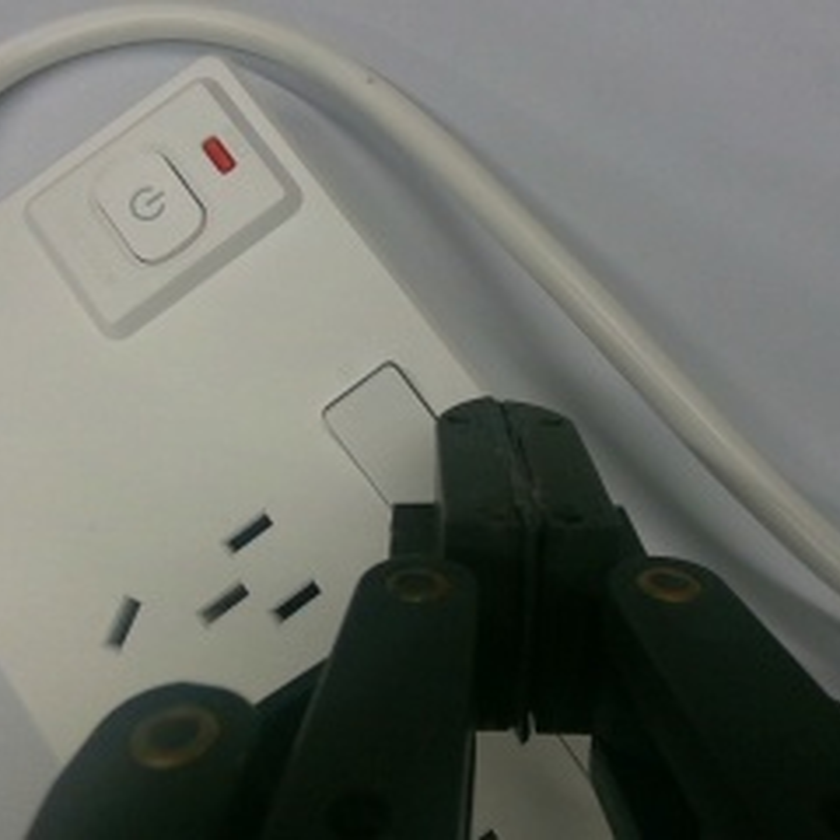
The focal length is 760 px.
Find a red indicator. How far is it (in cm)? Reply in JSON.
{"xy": [218, 159], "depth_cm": 12.2}
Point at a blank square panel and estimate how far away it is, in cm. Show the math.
Position in the image: (383, 428)
Edges: (360, 467), (433, 412)
Apparent span = sqrt((433 - 360)^2 + (467 - 412)^2) = 91 px
Actual span: about 1.4 cm
Depth = focal length * actual span / apparent span = 760 * 1.4 / 91 = 11.7 cm
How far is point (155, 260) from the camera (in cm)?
12.0
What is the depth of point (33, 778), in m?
0.14
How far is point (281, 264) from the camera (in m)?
0.12
